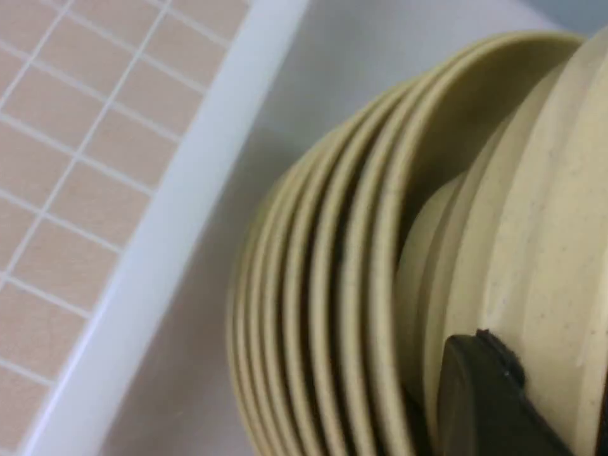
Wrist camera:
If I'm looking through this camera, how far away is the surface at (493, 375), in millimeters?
approximately 99 mm
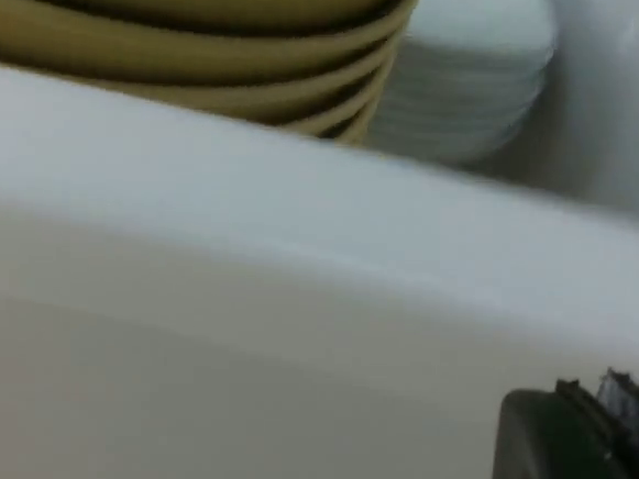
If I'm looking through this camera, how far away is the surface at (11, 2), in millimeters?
approximately 168 mm
